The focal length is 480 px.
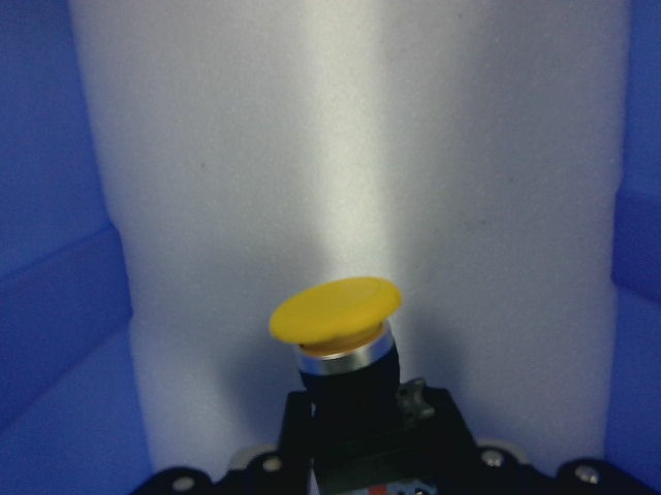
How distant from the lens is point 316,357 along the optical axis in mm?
140

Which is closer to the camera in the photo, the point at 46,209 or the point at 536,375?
the point at 46,209

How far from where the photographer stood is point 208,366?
180 millimetres

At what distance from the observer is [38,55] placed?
0.440ft

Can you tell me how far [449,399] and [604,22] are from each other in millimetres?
131

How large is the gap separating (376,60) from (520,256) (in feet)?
0.277

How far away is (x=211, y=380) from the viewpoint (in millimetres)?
181

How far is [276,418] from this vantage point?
185 millimetres

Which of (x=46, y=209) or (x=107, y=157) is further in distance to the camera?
(x=107, y=157)

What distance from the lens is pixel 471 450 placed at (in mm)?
117

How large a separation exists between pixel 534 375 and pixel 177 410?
0.448ft

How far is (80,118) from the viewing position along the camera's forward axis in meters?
0.153

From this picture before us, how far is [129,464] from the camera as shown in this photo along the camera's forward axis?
6.68 inches

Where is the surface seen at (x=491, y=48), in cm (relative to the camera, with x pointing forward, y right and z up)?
(15.6, 5.2, 6.5)

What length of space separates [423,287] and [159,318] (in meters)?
0.097

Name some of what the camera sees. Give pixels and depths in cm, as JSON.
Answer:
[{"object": "yellow button", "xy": [335, 310], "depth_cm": 14.4}]

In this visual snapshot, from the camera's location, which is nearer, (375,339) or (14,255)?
(14,255)

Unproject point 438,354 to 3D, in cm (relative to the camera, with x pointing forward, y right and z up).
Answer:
(18.0, 3.9, -4.0)
